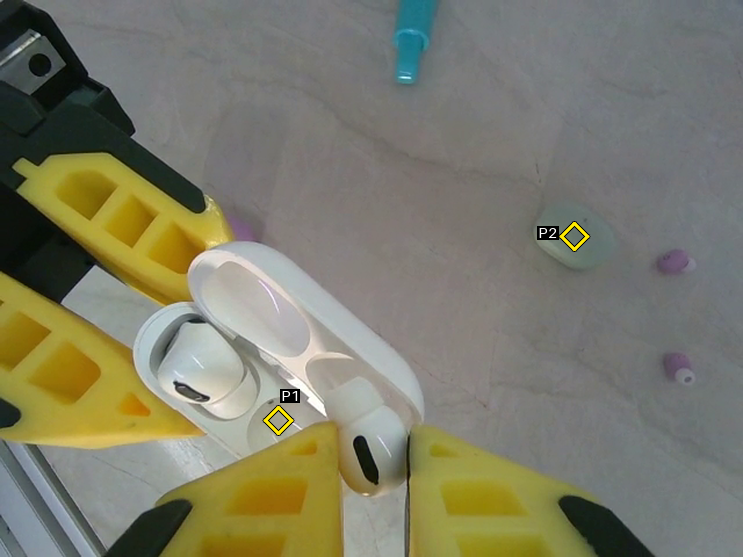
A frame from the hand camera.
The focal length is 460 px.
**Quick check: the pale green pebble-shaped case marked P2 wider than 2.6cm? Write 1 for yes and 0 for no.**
1

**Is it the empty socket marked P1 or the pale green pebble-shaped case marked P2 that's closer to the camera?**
The empty socket

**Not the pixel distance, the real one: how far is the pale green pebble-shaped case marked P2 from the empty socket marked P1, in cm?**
30.6cm

